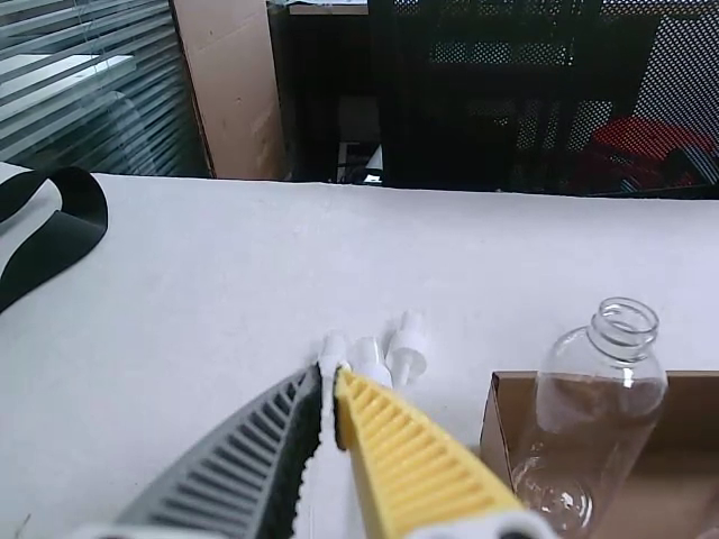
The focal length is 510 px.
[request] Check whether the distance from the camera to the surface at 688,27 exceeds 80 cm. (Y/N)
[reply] N
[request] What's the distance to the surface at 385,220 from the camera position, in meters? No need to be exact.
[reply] approximately 0.46 m
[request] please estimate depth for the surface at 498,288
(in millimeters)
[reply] approximately 374 mm
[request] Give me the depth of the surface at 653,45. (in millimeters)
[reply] approximately 605 mm
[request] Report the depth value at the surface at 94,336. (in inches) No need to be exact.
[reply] approximately 14 in
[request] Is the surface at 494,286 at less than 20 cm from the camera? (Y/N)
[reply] N
